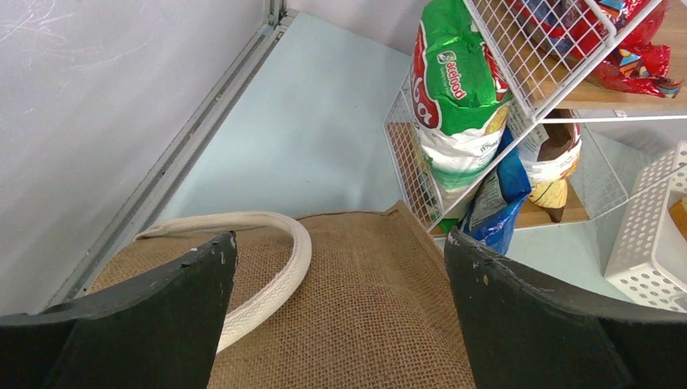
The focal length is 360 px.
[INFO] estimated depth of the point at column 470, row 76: 0.290m
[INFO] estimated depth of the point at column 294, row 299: 0.221m
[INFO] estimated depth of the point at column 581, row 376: 0.065m
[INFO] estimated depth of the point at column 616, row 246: 0.533m
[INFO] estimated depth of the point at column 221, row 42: 0.543m
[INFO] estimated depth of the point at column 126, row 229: 0.448m
